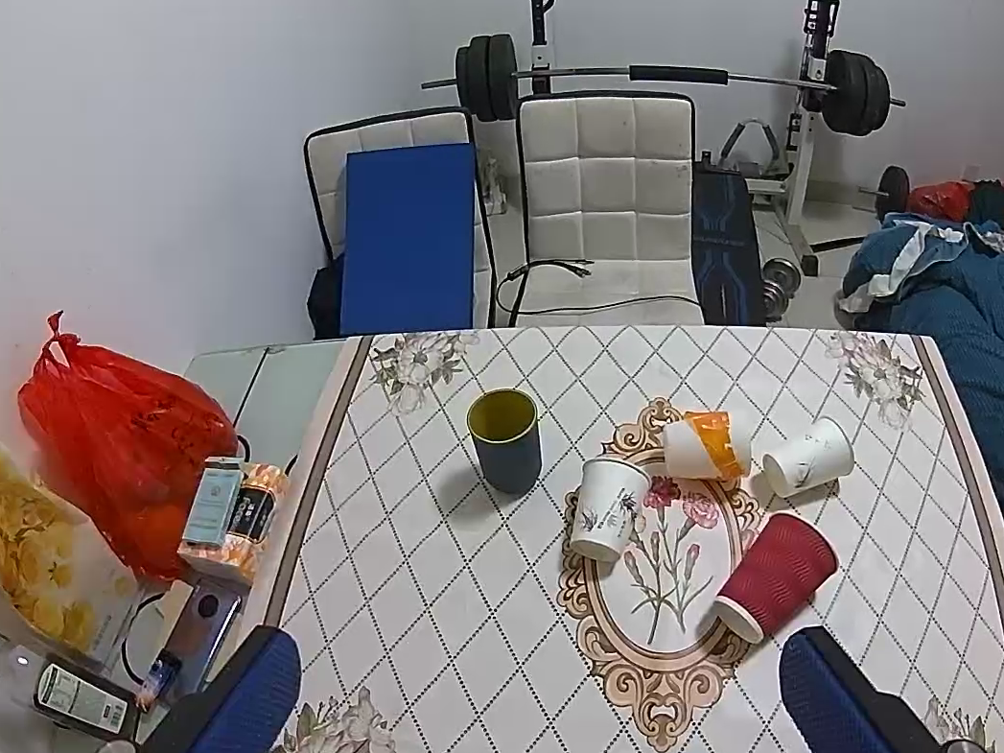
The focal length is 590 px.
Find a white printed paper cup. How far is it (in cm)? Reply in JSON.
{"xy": [607, 508], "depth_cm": 55.2}
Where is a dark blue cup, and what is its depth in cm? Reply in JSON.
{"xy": [503, 441], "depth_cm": 57.8}
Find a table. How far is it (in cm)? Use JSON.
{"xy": [493, 727], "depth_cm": 49.1}
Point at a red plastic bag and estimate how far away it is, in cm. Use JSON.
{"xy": [111, 431], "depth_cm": 52.8}
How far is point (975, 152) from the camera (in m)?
1.836
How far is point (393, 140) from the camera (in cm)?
115.0
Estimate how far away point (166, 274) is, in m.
0.754
